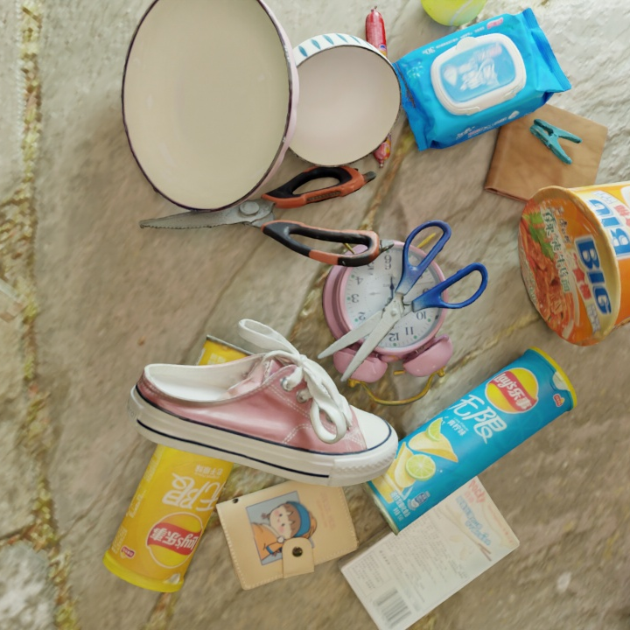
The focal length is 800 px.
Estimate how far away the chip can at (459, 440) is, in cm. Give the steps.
Edge pixels: (375, 503), (562, 370)
Real size across the line of sight ≈ 21.4 cm
Size in pixels = sqrt((562 - 375)^2 + (503 - 370)^2) = 229 px
Distance = focal length * real size / size in pixels = 800 * 21.4 / 229 = 74.8 cm
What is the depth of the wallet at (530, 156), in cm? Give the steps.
Edge pixels: (496, 142), (597, 170)
Real size across the line of sight ≈ 10.5 cm
Size in pixels = sqrt((597 - 496)^2 + (170 - 142)^2) = 105 px
Distance = focal length * real size / size in pixels = 800 * 10.5 / 105 = 80.0 cm
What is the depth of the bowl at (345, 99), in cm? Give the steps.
Edge pixels: (342, 33), (342, 165)
Real size across the line of sight ≈ 11.8 cm
Size in pixels = 165 - 33 = 132 px
Distance = focal length * real size / size in pixels = 800 * 11.8 / 132 = 71.5 cm
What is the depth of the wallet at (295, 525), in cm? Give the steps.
Edge pixels: (228, 548), (349, 510)
Real size across the line of sight ≈ 11.7 cm
Size in pixels = sqrt((349 - 228)^2 + (548 - 510)^2) = 127 px
Distance = focal length * real size / size in pixels = 800 * 11.7 / 127 = 73.7 cm
